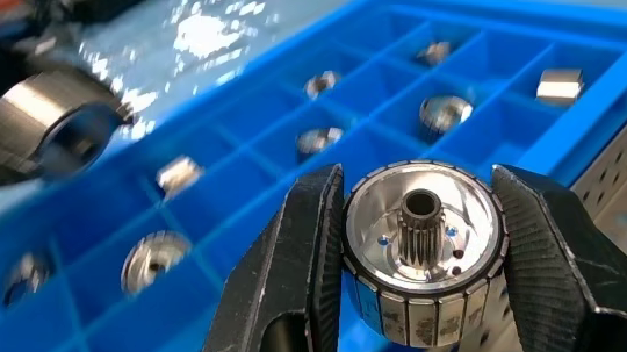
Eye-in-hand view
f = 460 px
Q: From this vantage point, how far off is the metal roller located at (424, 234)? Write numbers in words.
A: Eighty millimetres
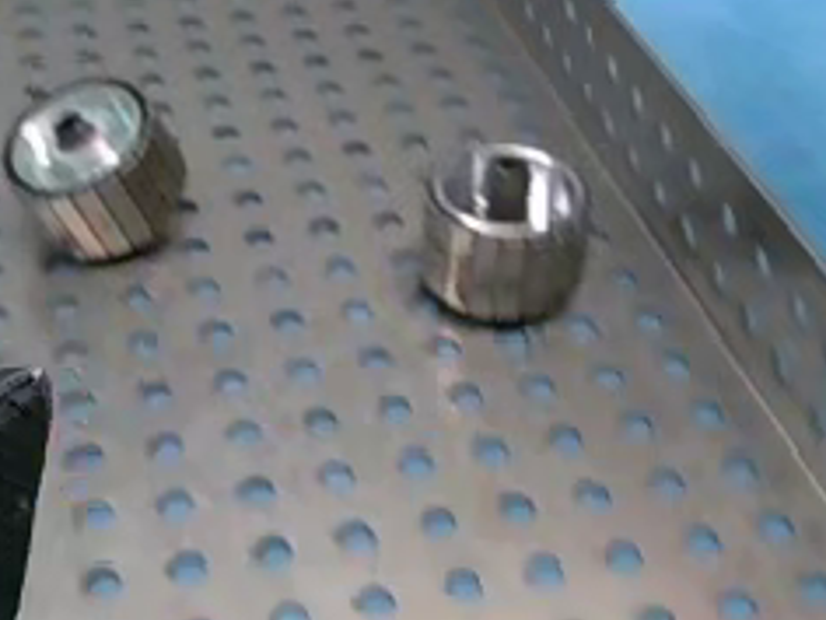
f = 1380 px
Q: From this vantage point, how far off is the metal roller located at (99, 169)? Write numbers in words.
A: Two hundred eighty-one millimetres
